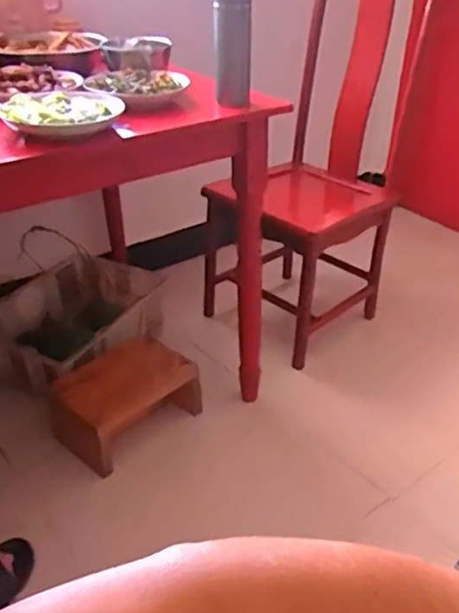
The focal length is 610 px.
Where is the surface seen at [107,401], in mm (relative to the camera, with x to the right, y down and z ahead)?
(-266, 207, 1341)

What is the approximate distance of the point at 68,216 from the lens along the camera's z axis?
1.545 metres

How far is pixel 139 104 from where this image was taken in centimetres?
107.2

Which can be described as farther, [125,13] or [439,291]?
[439,291]

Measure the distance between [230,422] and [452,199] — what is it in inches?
56.66

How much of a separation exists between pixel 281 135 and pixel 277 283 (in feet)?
1.581

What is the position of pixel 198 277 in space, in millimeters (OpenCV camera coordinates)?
(-91, -88, 1826)

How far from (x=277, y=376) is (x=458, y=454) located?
0.616 metres

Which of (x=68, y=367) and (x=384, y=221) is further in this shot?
(x=384, y=221)

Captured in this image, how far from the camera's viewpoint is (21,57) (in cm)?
114.4

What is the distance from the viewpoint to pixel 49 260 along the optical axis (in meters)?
1.695

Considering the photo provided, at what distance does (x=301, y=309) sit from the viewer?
159.8cm

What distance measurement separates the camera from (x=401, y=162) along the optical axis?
2.412 m

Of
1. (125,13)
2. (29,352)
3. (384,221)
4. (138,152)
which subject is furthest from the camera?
(384,221)

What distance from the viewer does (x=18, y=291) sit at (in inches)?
67.05

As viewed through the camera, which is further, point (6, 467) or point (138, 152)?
point (6, 467)

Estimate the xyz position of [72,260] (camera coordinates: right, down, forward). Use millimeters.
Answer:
(-438, -128, 1729)

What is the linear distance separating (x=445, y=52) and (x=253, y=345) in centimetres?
135.2

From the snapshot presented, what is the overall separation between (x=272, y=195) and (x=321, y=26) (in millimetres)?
508

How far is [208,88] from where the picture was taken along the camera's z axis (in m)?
1.168

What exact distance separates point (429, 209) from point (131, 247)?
48.46 inches

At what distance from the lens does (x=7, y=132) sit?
984mm

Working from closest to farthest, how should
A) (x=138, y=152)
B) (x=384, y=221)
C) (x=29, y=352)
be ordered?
(x=138, y=152) → (x=29, y=352) → (x=384, y=221)
